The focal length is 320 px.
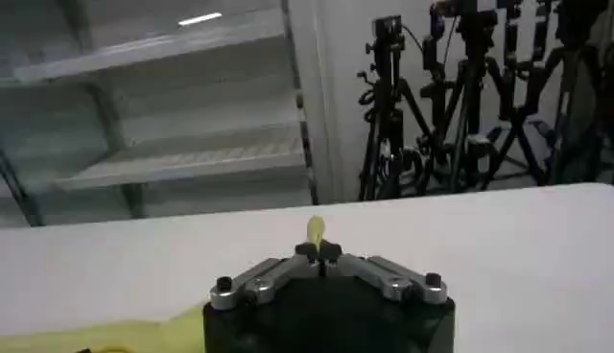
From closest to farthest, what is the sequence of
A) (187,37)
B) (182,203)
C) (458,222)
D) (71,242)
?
1. (458,222)
2. (71,242)
3. (187,37)
4. (182,203)

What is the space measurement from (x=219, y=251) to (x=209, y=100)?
1.029 metres

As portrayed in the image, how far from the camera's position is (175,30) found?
124.4 centimetres

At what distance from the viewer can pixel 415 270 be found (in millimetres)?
329

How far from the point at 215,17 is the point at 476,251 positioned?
1245 mm

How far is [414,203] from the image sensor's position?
453 millimetres

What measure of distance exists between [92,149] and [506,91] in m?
1.545

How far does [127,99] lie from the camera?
134.6 cm

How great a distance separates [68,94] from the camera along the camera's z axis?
119.3 centimetres

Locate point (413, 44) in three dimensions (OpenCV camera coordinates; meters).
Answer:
(0.416, -0.561, 1.287)

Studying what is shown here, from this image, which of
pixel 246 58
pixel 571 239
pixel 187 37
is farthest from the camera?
pixel 246 58

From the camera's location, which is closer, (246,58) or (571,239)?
(571,239)

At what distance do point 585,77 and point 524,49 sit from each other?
25.2 centimetres

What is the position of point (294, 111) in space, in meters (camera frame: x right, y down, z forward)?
(-0.068, -0.286, 1.285)

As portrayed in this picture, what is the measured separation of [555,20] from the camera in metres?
1.011

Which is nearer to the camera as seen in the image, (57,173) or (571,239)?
(571,239)

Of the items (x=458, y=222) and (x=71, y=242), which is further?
(x=71, y=242)

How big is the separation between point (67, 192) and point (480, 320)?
137.0 centimetres

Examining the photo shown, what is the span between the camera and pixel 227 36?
853 mm

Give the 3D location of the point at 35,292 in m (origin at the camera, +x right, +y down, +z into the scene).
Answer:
(-0.351, 0.139, 0.401)

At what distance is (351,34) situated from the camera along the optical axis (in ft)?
4.251

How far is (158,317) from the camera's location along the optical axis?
0.326m

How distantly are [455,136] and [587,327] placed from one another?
86.5 cm
